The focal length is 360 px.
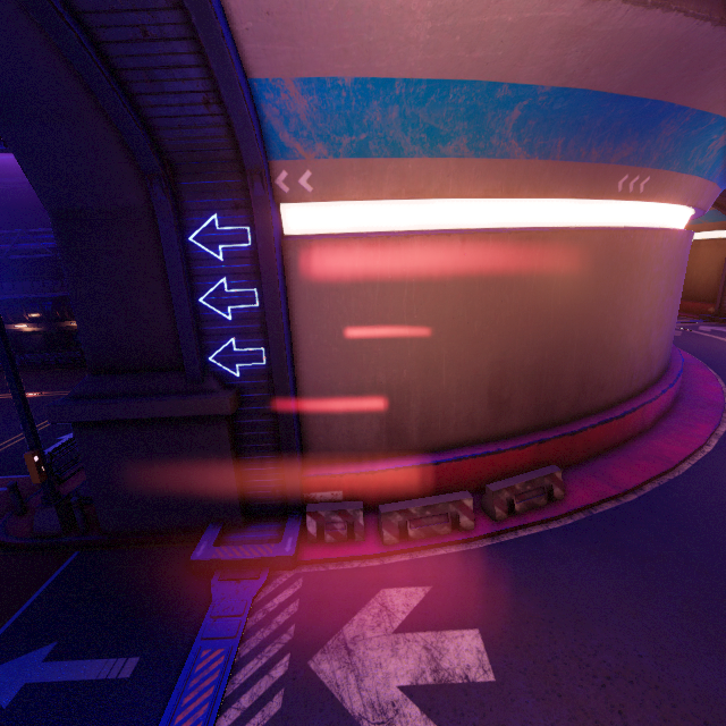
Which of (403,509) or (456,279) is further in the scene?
(456,279)

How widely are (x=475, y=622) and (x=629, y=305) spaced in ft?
37.6

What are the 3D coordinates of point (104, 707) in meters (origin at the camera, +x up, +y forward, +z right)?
(-5.85, 6.17, -4.39)

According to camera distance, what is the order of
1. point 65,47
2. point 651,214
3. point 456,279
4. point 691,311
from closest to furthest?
1. point 65,47
2. point 456,279
3. point 651,214
4. point 691,311

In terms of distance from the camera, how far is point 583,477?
1162 centimetres

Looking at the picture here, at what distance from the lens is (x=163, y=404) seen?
8.69 m

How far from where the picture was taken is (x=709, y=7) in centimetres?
653

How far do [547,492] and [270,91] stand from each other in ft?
38.8

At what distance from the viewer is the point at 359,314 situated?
9.62 m

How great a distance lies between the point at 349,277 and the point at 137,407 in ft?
19.9

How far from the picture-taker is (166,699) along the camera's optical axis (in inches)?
246

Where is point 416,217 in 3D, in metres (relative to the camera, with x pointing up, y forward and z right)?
(3.83, 9.53, 1.41)

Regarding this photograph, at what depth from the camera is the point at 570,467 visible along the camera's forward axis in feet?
39.9

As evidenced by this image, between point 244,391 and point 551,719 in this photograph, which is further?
point 244,391

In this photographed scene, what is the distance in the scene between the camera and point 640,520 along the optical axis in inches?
388

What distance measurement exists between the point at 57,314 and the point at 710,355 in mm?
50843

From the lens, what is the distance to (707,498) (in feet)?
34.7

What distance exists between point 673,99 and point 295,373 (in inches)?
445

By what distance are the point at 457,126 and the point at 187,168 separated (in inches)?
233

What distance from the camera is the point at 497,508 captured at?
9.78 m

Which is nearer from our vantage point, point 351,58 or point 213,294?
point 351,58

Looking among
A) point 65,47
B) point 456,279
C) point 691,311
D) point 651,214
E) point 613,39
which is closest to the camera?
point 65,47

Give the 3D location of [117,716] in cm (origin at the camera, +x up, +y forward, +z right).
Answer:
(-587, 604, -408)
